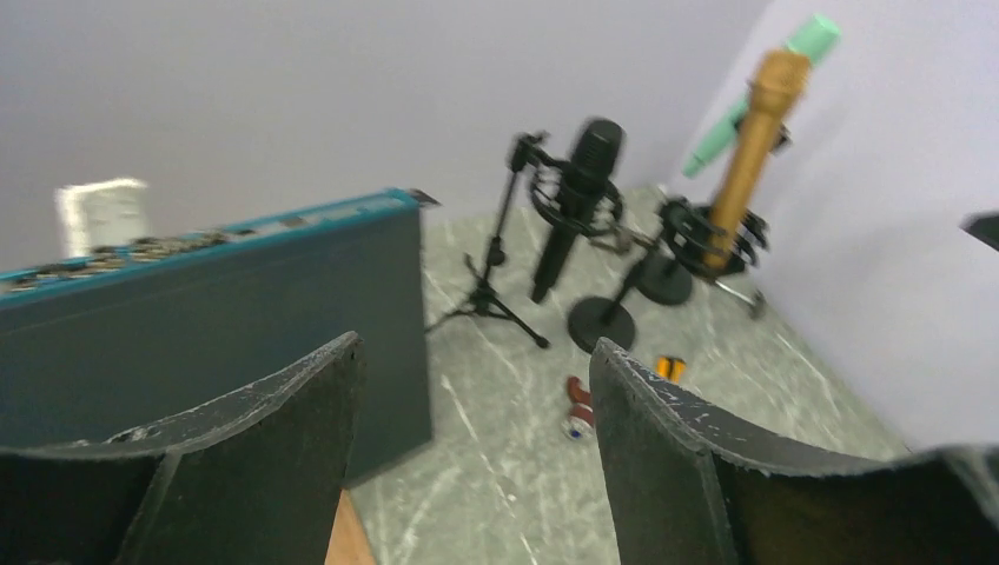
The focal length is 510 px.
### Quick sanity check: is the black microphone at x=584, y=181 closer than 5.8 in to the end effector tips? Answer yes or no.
No

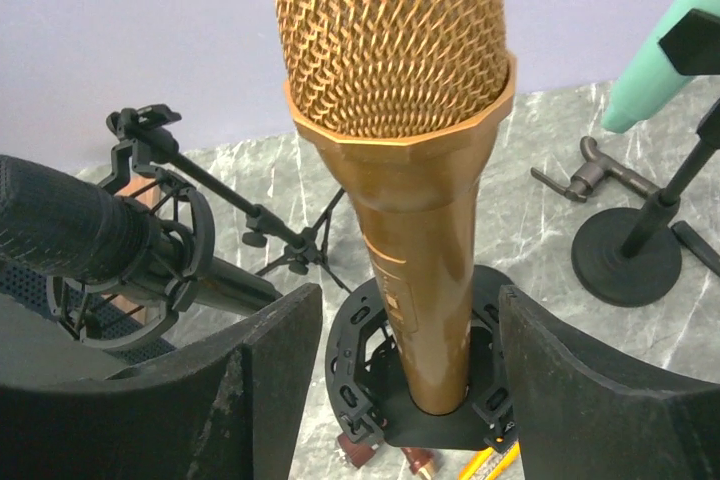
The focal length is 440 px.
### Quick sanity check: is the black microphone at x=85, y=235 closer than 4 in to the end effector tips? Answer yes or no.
No

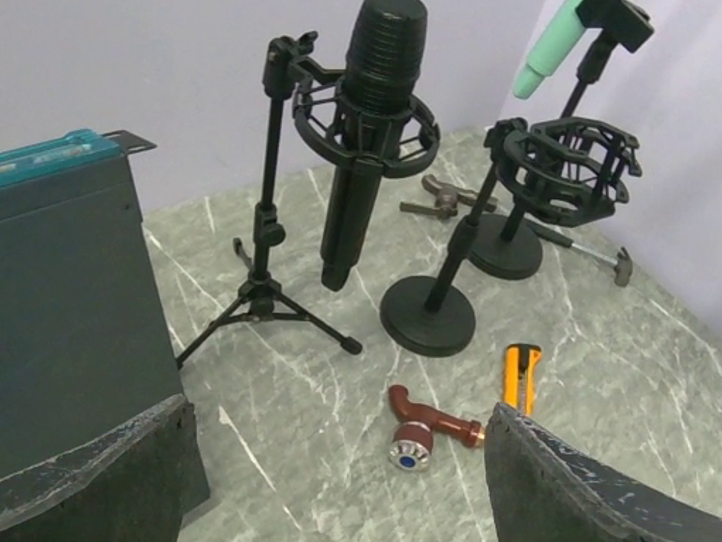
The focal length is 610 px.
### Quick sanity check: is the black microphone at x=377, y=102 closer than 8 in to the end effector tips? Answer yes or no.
No

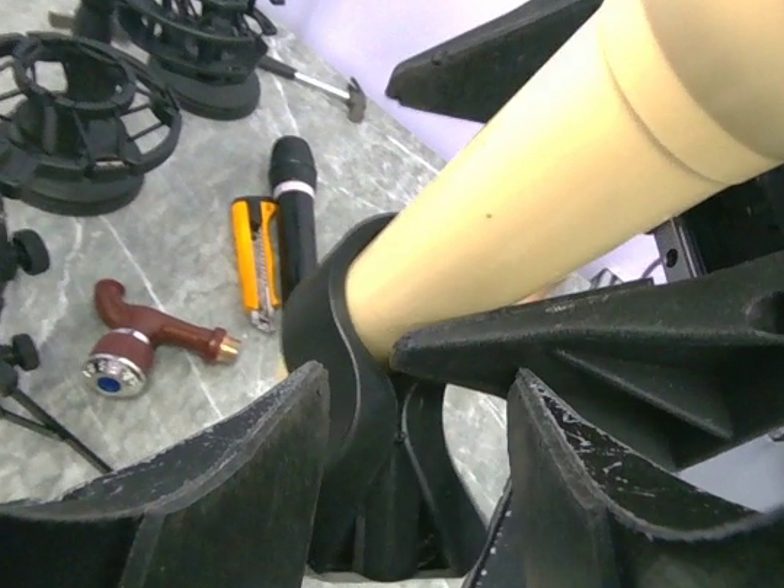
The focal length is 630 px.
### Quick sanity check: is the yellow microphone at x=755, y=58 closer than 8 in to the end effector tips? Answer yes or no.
Yes

